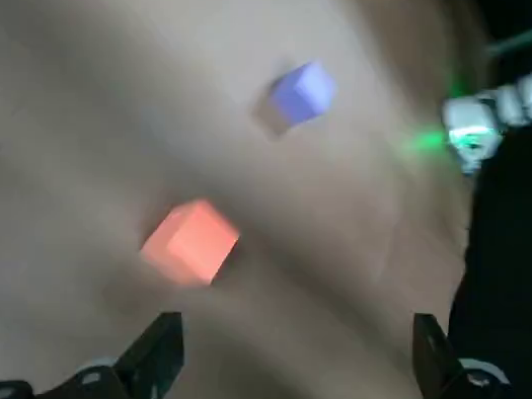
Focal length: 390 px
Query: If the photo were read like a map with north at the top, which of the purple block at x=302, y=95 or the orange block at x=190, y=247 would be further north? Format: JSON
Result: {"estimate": "the purple block"}
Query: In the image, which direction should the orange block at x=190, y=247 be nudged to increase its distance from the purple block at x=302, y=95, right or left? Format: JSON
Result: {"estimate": "left"}
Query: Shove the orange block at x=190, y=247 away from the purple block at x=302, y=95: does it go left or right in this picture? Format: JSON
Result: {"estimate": "left"}
